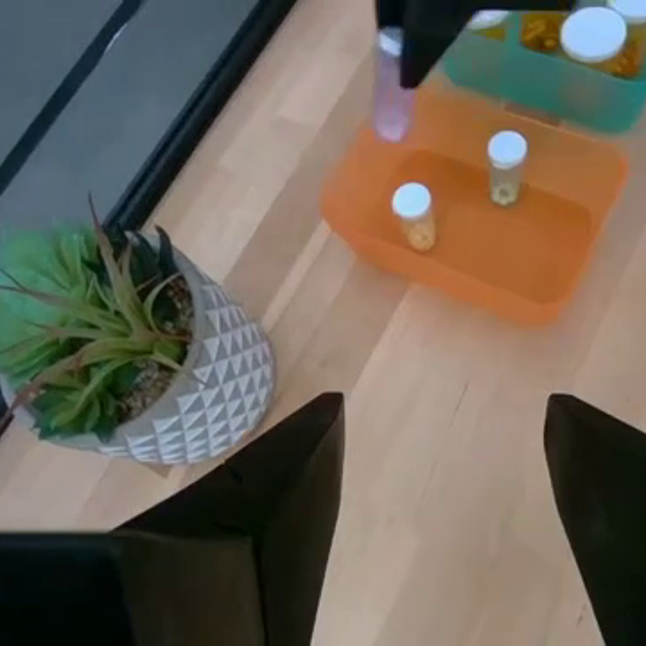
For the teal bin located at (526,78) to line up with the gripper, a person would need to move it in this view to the left.
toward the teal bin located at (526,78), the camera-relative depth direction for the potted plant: farther
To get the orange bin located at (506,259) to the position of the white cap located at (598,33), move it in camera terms 6.2 centimeters to the right, 16.2 centimeters up and 2.6 centimeters back.
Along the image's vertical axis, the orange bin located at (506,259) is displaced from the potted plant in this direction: up.
